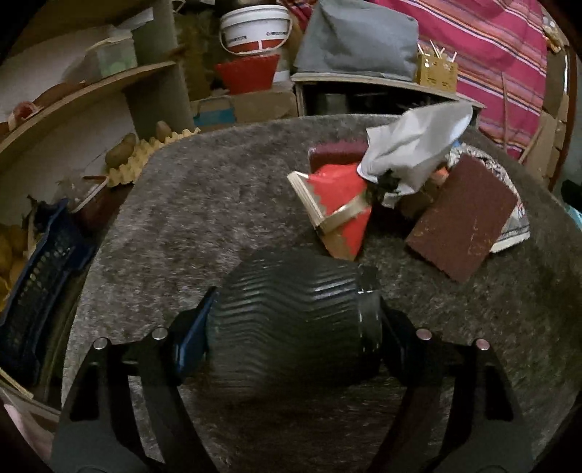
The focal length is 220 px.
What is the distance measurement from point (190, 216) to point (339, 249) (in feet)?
0.491

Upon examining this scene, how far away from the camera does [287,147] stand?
0.970ft

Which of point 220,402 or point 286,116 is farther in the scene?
point 286,116

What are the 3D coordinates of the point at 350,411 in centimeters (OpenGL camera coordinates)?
(3.1, -9.5, -8.8)

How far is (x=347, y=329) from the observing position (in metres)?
0.081

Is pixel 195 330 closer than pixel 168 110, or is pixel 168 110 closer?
pixel 195 330

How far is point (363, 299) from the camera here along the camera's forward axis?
0.088 m

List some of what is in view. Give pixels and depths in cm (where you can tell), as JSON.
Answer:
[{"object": "dark blue crate", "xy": [40, 269]}, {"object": "crumpled white tissue", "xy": [411, 153], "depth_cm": 11.4}, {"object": "black ribbed cup", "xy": [295, 317], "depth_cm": 8.5}, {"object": "wooden shelf", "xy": [91, 91]}]

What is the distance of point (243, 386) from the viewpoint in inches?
2.96

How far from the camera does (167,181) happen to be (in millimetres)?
265

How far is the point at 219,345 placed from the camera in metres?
0.082

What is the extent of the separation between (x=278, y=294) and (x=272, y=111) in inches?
25.04

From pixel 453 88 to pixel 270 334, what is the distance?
956mm

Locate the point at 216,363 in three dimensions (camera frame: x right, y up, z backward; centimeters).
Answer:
(-3.1, -5.5, -7.9)

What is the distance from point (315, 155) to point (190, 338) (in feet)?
0.558

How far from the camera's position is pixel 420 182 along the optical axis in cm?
11.4

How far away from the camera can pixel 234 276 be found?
103 millimetres

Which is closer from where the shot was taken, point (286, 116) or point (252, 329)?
point (252, 329)
